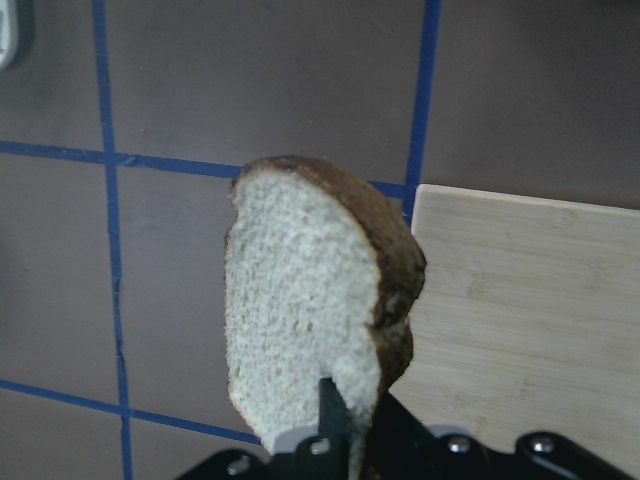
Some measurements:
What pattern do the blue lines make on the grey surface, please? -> The blue lines form a grid of rectangles.
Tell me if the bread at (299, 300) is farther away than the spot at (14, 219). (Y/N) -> N
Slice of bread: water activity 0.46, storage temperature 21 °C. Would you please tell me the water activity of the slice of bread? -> The water activity of the slice of bread is 0.46.
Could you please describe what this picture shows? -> A slice of bread with a brown crust is held by a dark gripper above a grey surface marked with blue lines, next to a pale wooden board.
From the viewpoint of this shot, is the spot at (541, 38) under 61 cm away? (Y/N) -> Y
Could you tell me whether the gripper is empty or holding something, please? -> Holding something
